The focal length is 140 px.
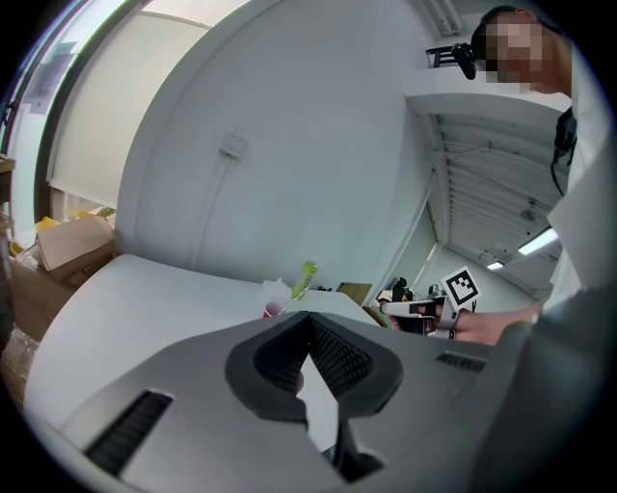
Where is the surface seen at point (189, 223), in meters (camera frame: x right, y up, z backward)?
(-0.451, 0.082, -0.456)

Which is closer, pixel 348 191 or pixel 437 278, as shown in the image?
pixel 348 191

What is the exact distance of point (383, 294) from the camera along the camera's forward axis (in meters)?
2.583

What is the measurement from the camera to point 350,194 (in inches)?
32.76

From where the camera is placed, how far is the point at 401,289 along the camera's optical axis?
2454 mm

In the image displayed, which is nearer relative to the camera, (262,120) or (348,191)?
(262,120)

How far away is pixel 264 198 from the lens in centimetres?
58.5

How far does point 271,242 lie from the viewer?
27.05 inches

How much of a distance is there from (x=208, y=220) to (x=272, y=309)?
411mm

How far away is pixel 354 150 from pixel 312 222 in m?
0.477

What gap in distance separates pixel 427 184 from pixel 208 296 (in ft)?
7.744

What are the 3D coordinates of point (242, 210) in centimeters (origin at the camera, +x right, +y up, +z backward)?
(-27.2, 14.4, -55.6)

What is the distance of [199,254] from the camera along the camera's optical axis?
20.59 inches

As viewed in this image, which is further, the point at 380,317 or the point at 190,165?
the point at 380,317

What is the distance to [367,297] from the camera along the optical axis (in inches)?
64.88

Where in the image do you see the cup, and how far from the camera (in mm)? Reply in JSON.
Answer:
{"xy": [274, 310], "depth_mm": 413}

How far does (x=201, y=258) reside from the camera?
533 millimetres

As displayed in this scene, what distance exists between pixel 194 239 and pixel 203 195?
0.581ft
